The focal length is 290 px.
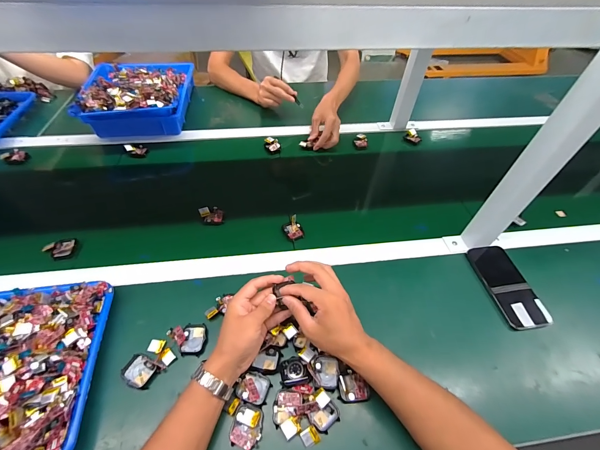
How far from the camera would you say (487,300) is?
512 mm

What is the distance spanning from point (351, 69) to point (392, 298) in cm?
70.2

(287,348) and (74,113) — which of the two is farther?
(74,113)

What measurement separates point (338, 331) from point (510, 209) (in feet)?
1.213

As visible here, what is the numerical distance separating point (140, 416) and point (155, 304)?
0.157m

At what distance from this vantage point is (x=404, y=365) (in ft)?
1.245

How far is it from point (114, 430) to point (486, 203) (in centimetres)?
67.0

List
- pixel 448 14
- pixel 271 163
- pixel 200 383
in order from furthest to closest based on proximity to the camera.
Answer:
pixel 271 163 → pixel 200 383 → pixel 448 14

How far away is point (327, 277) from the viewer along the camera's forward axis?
1.327ft

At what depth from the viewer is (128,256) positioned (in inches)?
20.67

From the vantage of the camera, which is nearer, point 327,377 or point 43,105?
point 327,377

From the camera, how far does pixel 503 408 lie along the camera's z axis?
415mm

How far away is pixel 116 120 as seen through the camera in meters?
0.710

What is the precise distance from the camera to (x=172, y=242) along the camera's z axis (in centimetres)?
55.1

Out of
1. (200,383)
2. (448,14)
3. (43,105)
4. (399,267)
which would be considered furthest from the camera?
(43,105)

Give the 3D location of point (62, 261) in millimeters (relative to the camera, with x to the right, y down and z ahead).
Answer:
(-432, 65, 525)

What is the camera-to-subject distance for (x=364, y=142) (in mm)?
787

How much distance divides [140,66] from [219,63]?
0.236 m

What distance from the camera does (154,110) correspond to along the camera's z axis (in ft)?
2.282

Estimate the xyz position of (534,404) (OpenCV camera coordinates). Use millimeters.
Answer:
(330, 252, 420)

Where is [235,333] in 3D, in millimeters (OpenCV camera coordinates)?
(-84, 141, 382)

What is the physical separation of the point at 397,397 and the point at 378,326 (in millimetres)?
147
